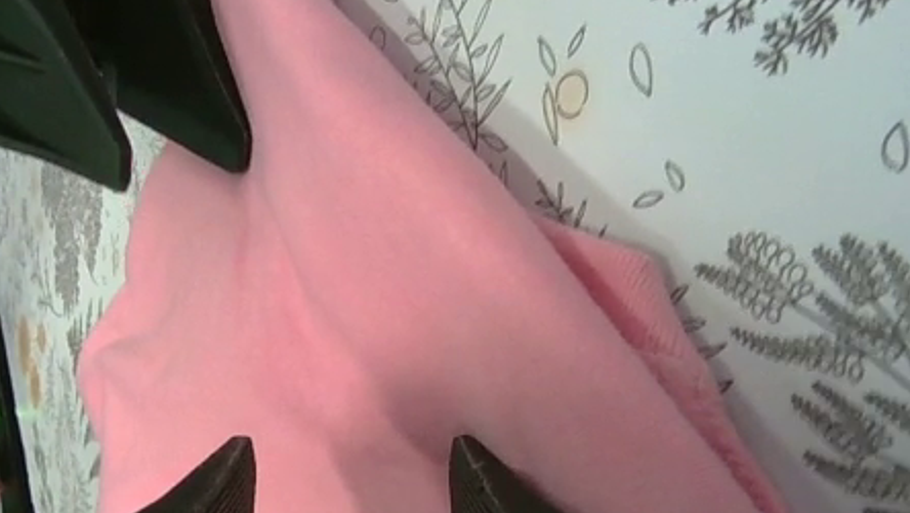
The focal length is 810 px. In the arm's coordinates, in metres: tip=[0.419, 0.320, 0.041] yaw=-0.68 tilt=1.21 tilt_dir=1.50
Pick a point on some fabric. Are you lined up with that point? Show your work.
Fabric: at (351, 306)
Where the gripper would land, going straight down: (410, 446)
Gap right in the image ≈ -0.011 m
Gap up in the image ≈ 0.027 m
Image right, in the arm's axes = (cos(yaw), sin(yaw)) = (cos(-0.68), sin(-0.68)) = (0.778, -0.629)
Image up, in the arm's axes = (-sin(yaw), cos(yaw)) = (0.629, 0.778)
Move = gap right × image right + gap up × image up = -0.011 × (0.778, -0.629) + 0.027 × (0.629, 0.778) = (0.008, 0.028) m
Target = tip + move = (0.419, 0.320) + (0.008, 0.028) = (0.427, 0.348) m
Distance to move = √(0.008² + 0.028²) = 0.029 m
Lined up (within 0.02 m)? 0.029 ≥ 0.02, so no
